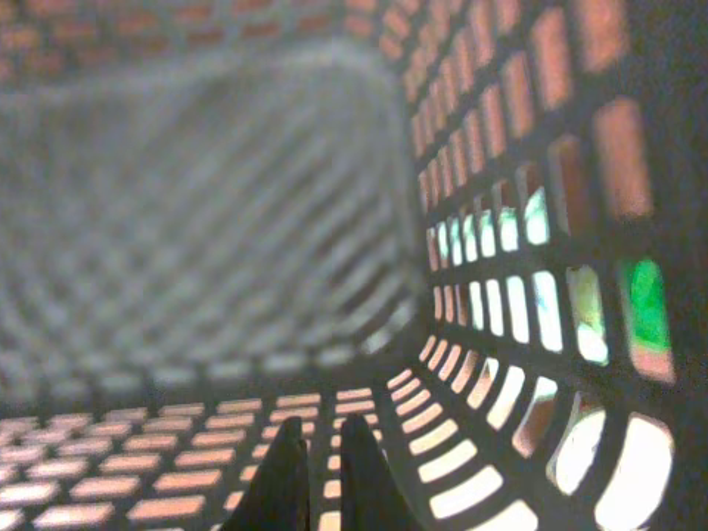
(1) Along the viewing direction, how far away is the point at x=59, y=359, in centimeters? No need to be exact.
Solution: 31 centimeters
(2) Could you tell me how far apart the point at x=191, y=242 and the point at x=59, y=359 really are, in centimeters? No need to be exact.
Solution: 12 centimeters
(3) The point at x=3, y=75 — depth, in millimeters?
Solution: 309 millimeters
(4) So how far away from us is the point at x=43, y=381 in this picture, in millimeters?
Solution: 314 millimeters
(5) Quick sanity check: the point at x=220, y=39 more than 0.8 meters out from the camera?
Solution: no
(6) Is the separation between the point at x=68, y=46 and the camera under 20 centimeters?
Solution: no
